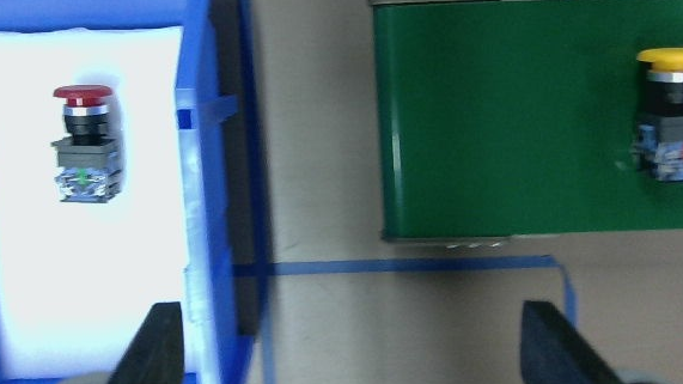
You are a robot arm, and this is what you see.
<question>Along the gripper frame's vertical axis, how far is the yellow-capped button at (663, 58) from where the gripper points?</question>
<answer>Up: 2.8 in.</answer>
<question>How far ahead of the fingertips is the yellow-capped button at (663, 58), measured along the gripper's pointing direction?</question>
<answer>7.5 in.</answer>
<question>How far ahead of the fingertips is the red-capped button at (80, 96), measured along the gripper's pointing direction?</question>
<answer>8.1 in.</answer>
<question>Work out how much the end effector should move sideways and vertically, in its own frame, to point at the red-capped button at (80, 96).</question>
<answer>Left: 6.5 in, up: 1.8 in.</answer>
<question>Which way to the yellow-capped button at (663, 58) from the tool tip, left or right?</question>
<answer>Right.</answer>
